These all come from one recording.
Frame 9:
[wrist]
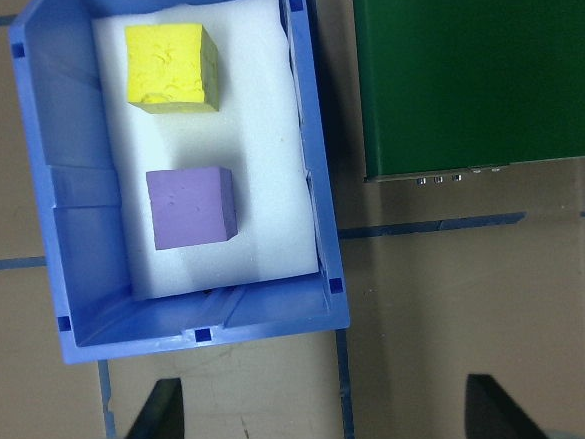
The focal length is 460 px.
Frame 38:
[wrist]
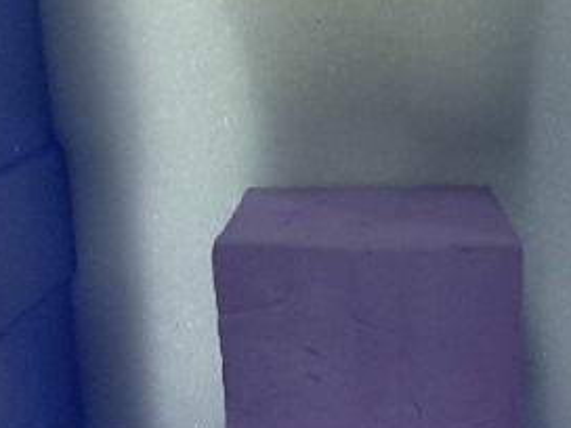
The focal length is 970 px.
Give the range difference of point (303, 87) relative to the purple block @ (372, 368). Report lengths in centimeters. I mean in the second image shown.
4.8
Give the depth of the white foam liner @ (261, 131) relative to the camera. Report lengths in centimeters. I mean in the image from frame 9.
41.1
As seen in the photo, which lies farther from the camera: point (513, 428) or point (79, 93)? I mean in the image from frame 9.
point (79, 93)
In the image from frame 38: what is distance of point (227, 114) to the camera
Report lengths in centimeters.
23.4
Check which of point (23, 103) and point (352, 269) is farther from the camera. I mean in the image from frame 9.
point (352, 269)
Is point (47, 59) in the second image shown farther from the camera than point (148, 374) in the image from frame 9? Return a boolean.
false
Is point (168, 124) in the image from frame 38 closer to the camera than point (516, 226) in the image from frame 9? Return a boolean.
true
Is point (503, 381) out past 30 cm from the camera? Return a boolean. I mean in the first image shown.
true
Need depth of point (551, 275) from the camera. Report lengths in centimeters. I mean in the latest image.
23.6
